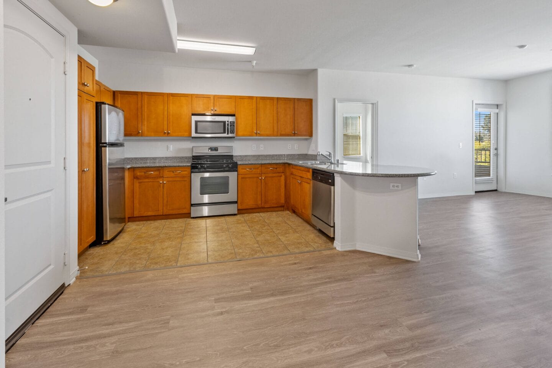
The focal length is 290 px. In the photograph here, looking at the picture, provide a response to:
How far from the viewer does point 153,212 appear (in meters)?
4.72

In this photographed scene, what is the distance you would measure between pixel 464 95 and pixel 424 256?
16.7 ft

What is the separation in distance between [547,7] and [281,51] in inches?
123

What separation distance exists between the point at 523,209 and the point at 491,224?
1536 mm

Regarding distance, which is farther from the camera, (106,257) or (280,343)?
(106,257)

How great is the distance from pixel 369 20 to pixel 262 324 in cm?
338

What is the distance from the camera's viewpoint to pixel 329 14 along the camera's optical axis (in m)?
3.19

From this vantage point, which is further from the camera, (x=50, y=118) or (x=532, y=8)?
(x=532, y=8)

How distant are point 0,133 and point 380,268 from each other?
9.15 feet

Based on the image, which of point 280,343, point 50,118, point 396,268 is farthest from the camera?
point 396,268

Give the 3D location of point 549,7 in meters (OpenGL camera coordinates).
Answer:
(2.97, 1.92, -3.13)

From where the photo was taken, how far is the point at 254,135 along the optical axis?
211 inches

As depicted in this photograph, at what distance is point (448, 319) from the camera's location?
73.8 inches

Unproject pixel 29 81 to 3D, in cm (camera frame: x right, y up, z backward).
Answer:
(-158, 66, -185)

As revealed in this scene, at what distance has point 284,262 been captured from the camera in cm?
291

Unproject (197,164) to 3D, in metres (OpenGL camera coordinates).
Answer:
(-1.34, 0.33, -4.89)

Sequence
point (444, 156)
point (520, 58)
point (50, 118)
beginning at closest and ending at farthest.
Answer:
point (50, 118) < point (520, 58) < point (444, 156)

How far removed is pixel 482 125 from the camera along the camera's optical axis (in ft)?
22.2

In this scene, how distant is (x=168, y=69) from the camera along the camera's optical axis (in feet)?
16.7

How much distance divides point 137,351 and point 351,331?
124cm

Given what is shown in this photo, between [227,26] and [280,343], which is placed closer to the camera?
[280,343]

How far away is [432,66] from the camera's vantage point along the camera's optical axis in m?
5.34

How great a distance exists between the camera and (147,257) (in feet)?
10.1
